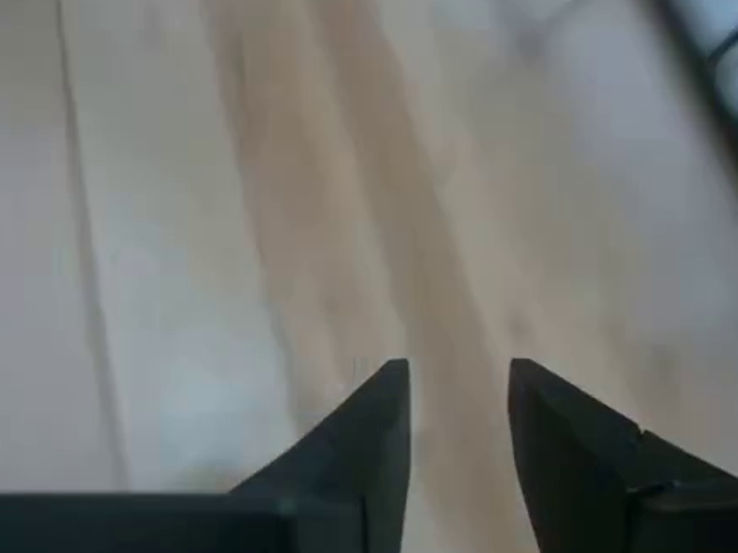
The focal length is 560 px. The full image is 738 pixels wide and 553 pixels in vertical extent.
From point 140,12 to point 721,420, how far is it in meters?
0.306

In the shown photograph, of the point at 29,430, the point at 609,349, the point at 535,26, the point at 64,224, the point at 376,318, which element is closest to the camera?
the point at 29,430

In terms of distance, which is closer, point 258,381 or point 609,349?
point 258,381

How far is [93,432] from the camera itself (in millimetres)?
131

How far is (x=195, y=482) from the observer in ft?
0.451

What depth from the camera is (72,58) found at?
16.8 centimetres

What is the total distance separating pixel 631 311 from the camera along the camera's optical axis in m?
0.261

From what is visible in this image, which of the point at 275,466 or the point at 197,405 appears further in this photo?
the point at 197,405

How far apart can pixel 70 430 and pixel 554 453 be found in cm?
10.7

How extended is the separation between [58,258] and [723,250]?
36.1cm

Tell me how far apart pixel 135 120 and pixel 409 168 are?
9.9 centimetres

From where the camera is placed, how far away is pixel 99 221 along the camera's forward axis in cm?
15.2

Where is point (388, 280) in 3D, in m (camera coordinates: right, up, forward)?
(0.007, -0.002, 0.193)

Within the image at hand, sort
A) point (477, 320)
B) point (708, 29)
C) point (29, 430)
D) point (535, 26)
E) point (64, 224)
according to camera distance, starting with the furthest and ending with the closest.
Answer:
point (708, 29) > point (535, 26) > point (477, 320) > point (64, 224) > point (29, 430)

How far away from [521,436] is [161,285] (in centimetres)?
10.4

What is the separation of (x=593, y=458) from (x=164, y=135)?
0.502ft

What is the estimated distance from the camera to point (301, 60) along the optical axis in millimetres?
215

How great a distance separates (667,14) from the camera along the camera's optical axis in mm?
456

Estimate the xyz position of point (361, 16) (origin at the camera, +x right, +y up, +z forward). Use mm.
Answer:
(-3, 114, 245)

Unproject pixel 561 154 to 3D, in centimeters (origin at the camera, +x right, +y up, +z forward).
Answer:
(10.0, 6.4, 28.4)

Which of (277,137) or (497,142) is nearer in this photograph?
(277,137)

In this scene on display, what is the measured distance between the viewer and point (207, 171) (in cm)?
17.5

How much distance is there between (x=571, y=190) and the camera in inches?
10.82
